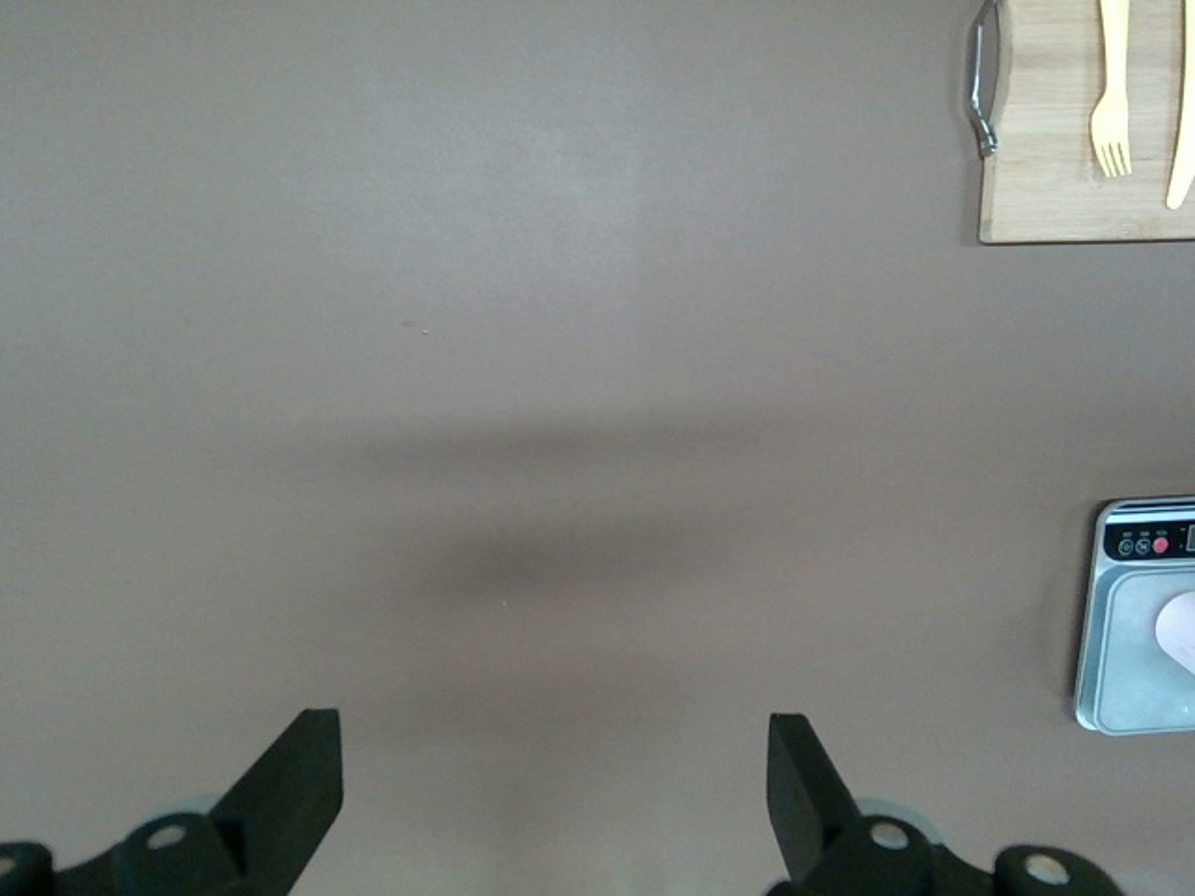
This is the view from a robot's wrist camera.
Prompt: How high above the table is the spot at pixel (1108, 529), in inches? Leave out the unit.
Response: 0.8

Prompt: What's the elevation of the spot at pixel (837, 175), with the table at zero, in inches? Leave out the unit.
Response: 0.0

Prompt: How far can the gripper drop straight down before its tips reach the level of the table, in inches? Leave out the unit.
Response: 15.2

